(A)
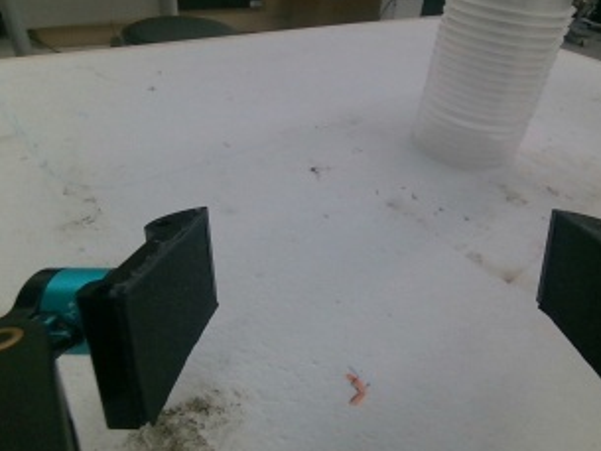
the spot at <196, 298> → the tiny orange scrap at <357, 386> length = 7.2 centimetres
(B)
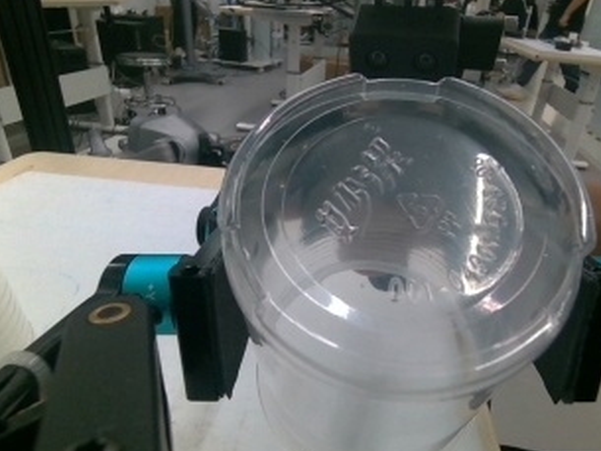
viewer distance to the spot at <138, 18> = 345.8 centimetres
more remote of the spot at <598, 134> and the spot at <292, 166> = The spot at <598, 134>
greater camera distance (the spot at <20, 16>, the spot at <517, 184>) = The spot at <20, 16>
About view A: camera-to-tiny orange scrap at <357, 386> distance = 14.0 centimetres
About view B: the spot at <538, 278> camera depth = 7.8 centimetres
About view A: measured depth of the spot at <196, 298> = 9.4 centimetres
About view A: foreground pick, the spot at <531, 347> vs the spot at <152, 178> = The spot at <531, 347>
